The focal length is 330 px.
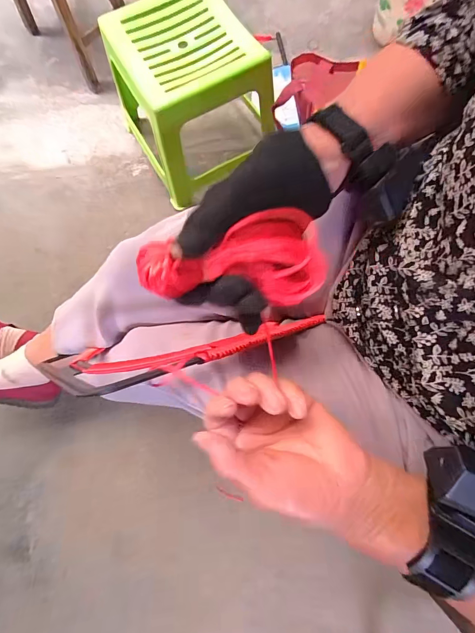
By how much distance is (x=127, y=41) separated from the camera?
2.067ft

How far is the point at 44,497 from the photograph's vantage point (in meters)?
0.742

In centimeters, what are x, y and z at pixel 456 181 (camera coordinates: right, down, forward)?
(13.5, -8.4, 20.4)

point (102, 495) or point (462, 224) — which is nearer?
point (462, 224)

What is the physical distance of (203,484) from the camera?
2.641 feet

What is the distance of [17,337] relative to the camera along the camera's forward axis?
0.682m

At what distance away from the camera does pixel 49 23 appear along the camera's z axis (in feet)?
3.244

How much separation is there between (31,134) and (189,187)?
47.8cm

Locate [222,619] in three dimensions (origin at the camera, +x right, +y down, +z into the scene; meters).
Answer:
(-0.034, 0.669, 0.760)

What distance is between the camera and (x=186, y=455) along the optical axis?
2.663 ft

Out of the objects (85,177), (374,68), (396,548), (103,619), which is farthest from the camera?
(85,177)

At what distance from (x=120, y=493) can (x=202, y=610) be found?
0.311m

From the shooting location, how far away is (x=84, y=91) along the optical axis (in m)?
0.920

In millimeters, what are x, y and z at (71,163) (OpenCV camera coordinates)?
(-446, -412, 877)

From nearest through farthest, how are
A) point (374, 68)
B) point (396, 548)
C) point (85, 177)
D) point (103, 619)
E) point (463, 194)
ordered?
1. point (463, 194)
2. point (396, 548)
3. point (374, 68)
4. point (103, 619)
5. point (85, 177)

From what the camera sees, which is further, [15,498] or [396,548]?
[15,498]

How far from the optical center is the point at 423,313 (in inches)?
9.17

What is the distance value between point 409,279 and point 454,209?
52mm

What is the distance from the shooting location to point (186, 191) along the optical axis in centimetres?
79.4

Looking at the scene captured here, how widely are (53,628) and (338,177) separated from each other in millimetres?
989

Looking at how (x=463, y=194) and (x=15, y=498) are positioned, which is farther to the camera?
(x=15, y=498)

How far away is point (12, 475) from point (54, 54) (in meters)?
1.125

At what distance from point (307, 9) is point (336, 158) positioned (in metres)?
1.054
